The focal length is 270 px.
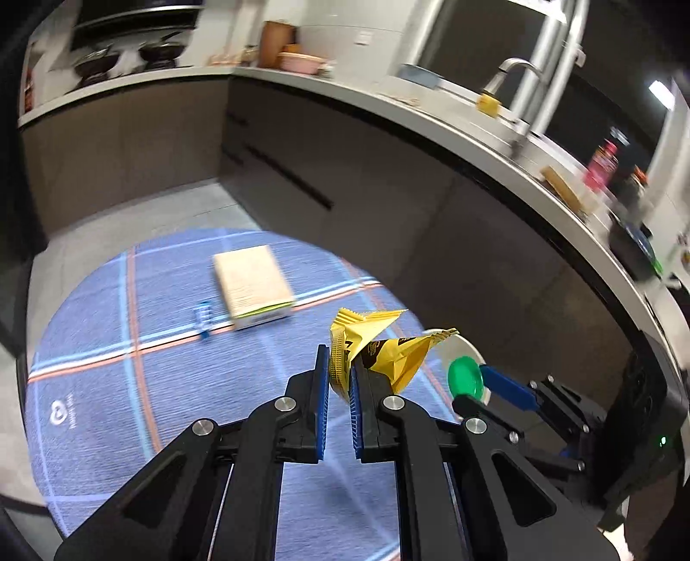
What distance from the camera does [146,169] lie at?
1101mm

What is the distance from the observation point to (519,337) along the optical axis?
57.5 cm

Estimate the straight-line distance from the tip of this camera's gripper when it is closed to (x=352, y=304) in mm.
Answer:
241

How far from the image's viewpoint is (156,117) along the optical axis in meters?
0.925

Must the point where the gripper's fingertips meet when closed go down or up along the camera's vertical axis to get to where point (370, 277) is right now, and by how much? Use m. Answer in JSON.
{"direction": "up", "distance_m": 0.055}

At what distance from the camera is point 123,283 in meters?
0.277

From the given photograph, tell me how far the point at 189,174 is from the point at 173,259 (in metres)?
1.398

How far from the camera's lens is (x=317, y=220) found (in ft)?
3.239

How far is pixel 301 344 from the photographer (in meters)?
0.306

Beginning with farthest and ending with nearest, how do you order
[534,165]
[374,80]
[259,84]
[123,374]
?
[374,80]
[259,84]
[534,165]
[123,374]

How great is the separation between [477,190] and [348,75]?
1219 millimetres

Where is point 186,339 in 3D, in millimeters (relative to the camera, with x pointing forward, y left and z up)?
(264, 175, -56)

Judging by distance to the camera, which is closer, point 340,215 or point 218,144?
point 340,215

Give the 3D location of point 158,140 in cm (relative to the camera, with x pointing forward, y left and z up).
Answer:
(103.5, 99.7, 82.3)

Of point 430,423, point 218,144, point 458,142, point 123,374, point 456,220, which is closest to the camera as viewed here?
point 430,423

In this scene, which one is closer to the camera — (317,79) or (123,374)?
(123,374)

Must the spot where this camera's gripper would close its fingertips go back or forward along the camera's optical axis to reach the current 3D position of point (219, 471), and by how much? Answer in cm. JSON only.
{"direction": "back", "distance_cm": 7.5}

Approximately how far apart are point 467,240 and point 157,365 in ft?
2.208

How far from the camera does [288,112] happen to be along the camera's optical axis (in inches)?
33.84

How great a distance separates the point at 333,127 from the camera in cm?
75.2

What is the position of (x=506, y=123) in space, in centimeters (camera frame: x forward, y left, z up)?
(84.3, -75.9, 75.6)

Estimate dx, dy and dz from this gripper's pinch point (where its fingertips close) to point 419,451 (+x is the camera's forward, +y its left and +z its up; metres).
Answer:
(-0.075, -0.021, -0.006)

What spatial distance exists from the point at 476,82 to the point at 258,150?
1129 mm

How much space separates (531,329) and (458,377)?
55.4cm

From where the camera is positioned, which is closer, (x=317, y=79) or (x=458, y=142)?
(x=458, y=142)

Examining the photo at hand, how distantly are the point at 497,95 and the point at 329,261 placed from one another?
3.939ft

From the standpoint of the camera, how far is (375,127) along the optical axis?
0.650m
